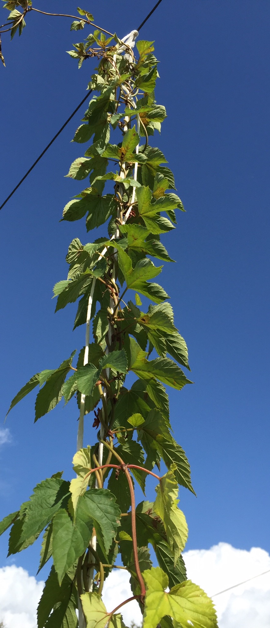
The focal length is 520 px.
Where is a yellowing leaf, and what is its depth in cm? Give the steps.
Location: (81, 475)
Endpoints: (74, 514), (88, 445)
Size in pixels = √((88 − 74)² + (514 − 445)²) = 70 px
Physical size ≈ 9.3 cm
Depth = focal length × physical size / size in pixels = 520 × 9.3 / 70 = 69.1 cm
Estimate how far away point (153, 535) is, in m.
0.879
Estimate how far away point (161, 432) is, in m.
0.881
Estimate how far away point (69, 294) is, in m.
0.999
